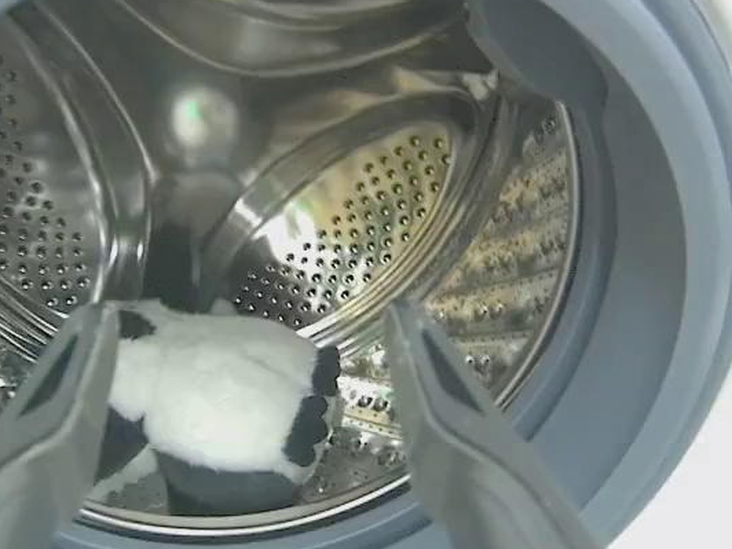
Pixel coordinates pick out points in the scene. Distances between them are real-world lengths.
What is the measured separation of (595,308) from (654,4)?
0.142 meters

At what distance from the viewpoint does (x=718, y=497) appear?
12.13 inches

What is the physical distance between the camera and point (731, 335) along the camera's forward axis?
262 mm

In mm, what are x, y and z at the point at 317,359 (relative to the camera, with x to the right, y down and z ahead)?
(-39, 67, 524)

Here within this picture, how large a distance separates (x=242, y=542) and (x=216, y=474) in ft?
0.384

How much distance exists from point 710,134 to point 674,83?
2.3 cm

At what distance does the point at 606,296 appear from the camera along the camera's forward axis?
302mm

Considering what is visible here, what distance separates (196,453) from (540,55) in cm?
35.0

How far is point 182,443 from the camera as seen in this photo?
462 mm

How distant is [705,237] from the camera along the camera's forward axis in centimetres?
23.8

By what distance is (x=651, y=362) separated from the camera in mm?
273

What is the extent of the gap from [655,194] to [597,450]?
0.112 meters

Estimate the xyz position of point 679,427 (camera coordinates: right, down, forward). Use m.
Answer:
(0.118, 0.059, 0.276)

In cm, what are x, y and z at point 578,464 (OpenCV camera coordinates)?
(8.9, 8.1, 30.1)

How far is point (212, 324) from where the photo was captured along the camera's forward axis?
0.500 metres

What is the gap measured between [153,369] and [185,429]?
0.049m

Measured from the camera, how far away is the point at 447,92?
0.617 m

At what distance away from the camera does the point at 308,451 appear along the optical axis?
0.493 meters
